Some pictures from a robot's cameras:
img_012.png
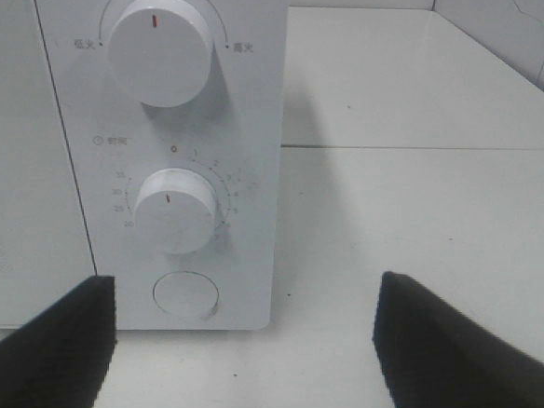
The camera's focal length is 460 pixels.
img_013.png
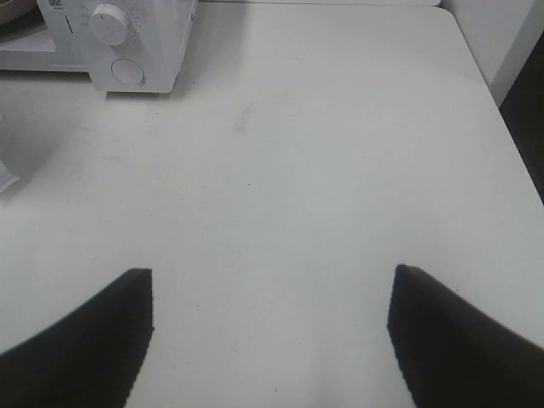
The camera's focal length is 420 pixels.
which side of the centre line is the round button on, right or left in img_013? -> left
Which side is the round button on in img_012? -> left
